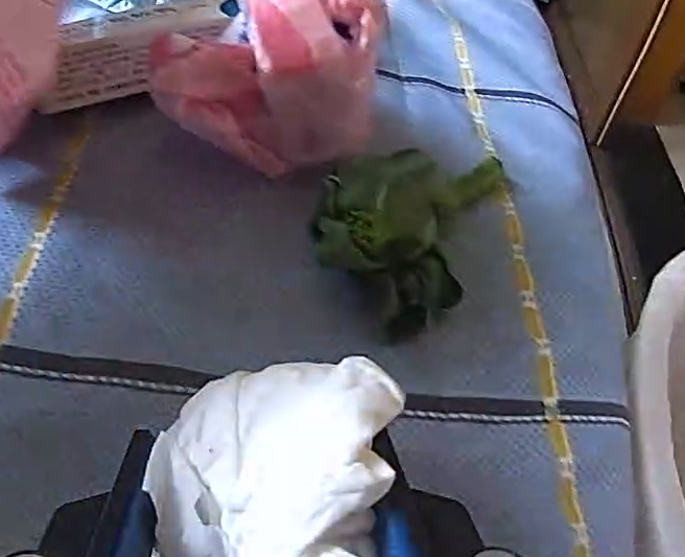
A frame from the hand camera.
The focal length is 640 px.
Need to know if the point at (372, 440) is further from the camera than the point at (481, 285).
a: No b: Yes
Answer: a
Need to know if the point at (526, 462) is further from the camera than the point at (1, 539).
a: Yes b: No
Answer: a
What's the z-distance of the point at (206, 317) from the camera?
a: 384 mm b: 177 mm c: 833 mm
Answer: b
What's the camera's distance to the point at (565, 421)?
a: 38 mm b: 391 mm c: 181 mm d: 83 mm
Answer: c
What distance is the point at (172, 327) from the camera at?
a: 258 mm b: 115 mm c: 76 mm d: 172 mm
Answer: d
What's the length of the vector from the point at (206, 317) to the point at (172, 327)? (Unit: millimetres)
Answer: 10 mm
I need the actual distance from the point at (526, 462) to the point at (565, 421), not the on-screen one.
a: 21 mm b: 5 mm c: 2 mm d: 10 mm
Answer: a
